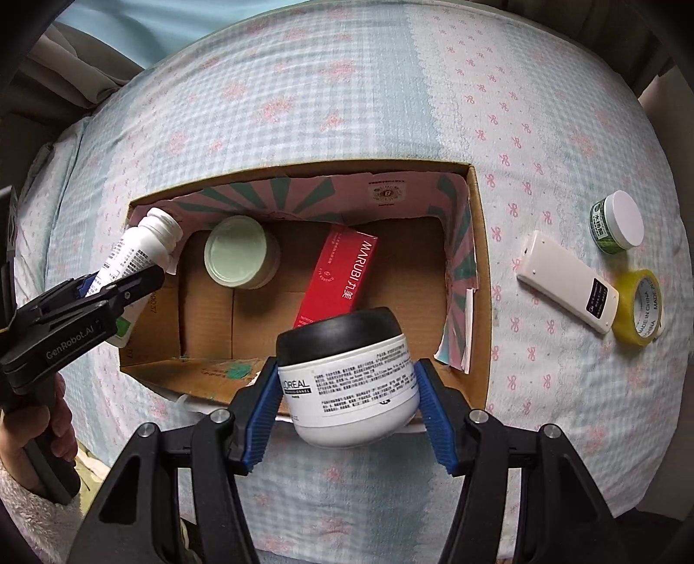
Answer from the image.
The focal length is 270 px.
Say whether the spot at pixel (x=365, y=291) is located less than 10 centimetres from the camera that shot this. No.
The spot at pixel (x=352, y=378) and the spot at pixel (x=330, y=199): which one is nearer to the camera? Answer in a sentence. I'd say the spot at pixel (x=352, y=378).
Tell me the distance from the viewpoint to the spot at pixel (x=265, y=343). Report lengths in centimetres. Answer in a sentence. The camera is 25.2 centimetres from the spot at pixel (x=265, y=343).
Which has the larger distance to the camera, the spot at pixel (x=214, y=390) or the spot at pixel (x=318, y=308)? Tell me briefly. the spot at pixel (x=318, y=308)
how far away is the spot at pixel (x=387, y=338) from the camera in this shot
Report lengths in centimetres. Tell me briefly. Maybe 9.8 centimetres.
